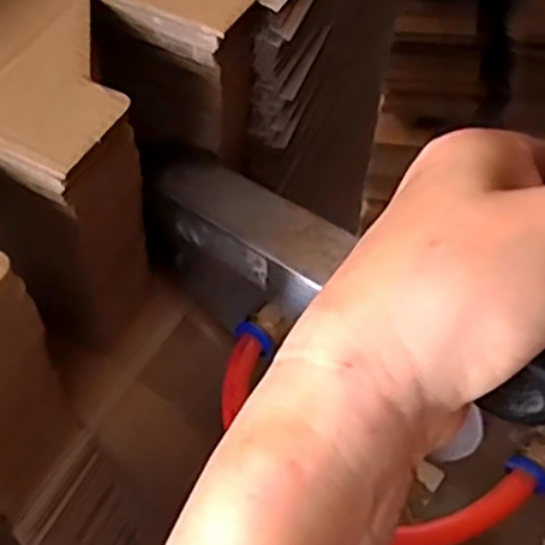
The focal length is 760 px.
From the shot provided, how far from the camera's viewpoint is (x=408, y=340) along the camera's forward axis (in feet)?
0.58

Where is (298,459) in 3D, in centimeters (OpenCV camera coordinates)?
(0.6, 4.3, 17.2)

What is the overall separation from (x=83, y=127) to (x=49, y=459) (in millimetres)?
142

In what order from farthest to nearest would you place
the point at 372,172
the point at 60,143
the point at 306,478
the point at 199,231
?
the point at 372,172
the point at 199,231
the point at 60,143
the point at 306,478

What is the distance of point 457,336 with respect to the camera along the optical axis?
0.18 m

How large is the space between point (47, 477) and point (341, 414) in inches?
7.28

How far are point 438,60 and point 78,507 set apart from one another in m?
0.86

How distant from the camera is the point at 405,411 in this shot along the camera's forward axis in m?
0.18

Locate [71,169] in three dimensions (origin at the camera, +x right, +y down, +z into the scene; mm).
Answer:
(-65, -33, 245)

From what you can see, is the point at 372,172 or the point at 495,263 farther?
the point at 372,172

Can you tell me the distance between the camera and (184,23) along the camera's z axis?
289 mm

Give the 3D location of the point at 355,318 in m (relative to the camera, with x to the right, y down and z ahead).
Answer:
(0.020, 0.011, 0.182)

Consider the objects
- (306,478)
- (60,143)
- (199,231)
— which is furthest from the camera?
(199,231)

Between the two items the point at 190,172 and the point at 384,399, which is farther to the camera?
the point at 190,172

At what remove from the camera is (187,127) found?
33.2 centimetres

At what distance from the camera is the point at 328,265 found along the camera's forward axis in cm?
29.5

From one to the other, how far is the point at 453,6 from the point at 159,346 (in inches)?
29.93

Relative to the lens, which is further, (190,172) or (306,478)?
(190,172)

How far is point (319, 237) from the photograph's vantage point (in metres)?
0.30

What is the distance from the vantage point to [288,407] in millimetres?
178

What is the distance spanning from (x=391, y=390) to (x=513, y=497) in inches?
5.81

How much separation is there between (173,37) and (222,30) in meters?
0.02

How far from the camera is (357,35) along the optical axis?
426mm
